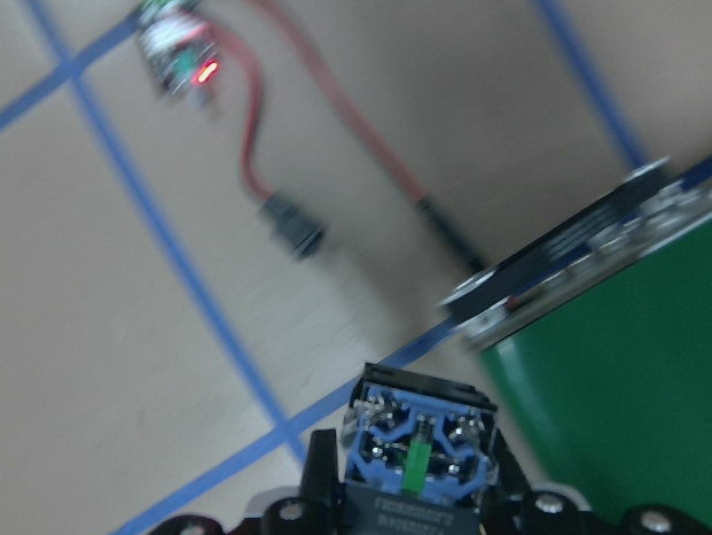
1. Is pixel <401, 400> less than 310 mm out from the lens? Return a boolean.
true
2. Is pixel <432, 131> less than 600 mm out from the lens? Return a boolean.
true
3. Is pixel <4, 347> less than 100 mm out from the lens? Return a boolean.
false
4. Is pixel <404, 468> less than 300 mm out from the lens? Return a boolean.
true
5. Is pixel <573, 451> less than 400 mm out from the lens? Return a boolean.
true
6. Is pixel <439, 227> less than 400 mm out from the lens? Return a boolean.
true
